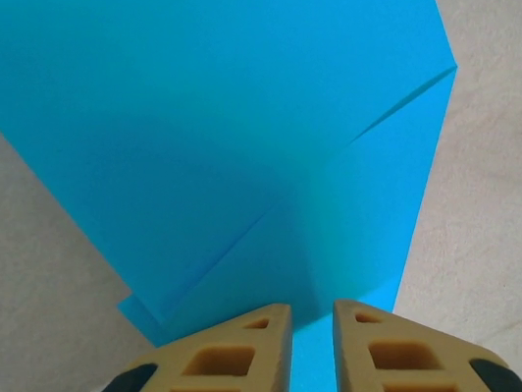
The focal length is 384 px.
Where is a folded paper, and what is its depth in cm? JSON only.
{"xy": [242, 91], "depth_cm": 8.1}
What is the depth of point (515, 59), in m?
0.115
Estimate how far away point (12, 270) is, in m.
0.073
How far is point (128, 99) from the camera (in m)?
0.073
